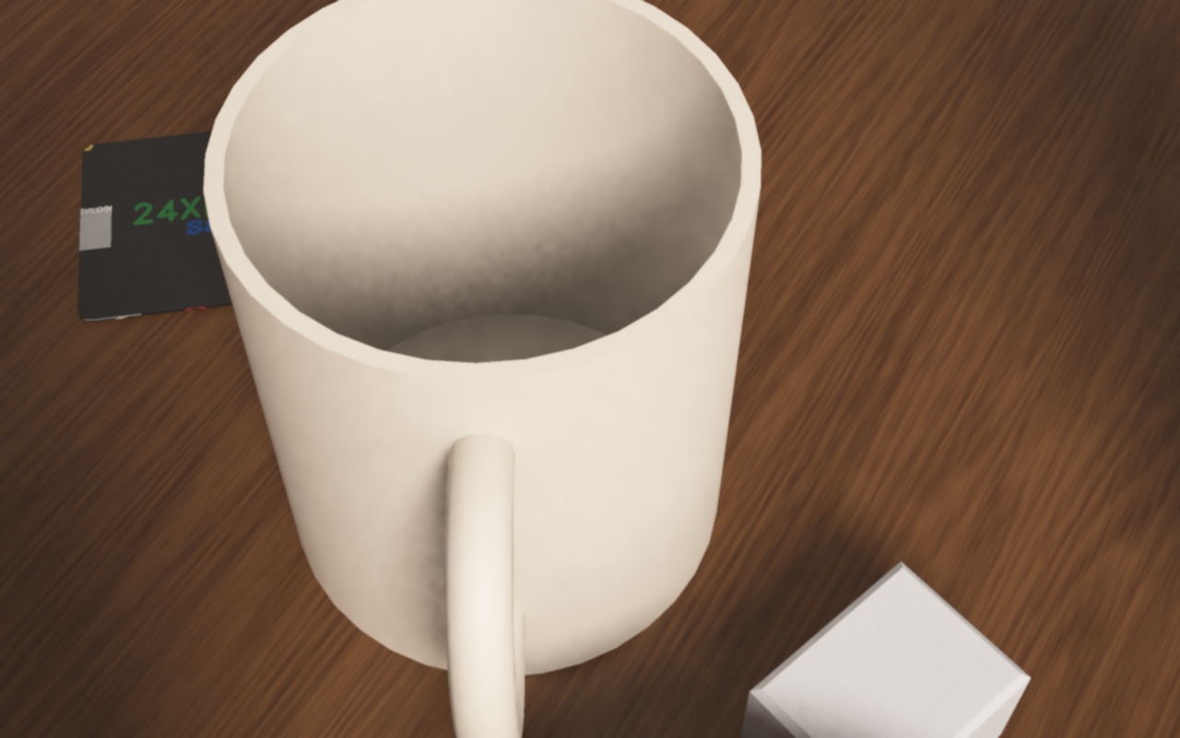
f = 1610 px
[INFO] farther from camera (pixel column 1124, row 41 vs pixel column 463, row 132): pixel column 1124, row 41
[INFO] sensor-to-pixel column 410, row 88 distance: 29.5 centimetres
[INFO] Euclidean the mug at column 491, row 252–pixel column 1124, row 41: 18.4 centimetres
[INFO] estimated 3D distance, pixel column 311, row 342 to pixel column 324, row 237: 7.7 centimetres
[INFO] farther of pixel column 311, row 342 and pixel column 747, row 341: pixel column 747, row 341
